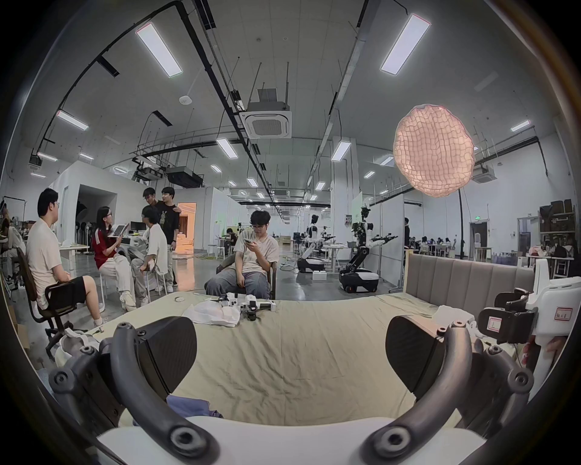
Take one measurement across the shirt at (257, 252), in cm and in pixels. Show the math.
True size ≈ 48.9 cm
Edges: (234, 250), (278, 254)
Apparent size = √((278 - 234)² + (254 - 250)²) = 44 px
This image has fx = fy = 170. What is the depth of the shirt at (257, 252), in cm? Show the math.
Distance from the camera = focal length · true size / apparent size = 170 · 48.9 / 44 = 188.9 cm
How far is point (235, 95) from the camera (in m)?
3.935
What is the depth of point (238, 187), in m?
8.047
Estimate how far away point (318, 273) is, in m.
3.750
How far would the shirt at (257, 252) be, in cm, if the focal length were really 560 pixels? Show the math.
Distance from the camera = focal length · true size / apparent size = 560 · 48.9 / 44 = 622.4 cm
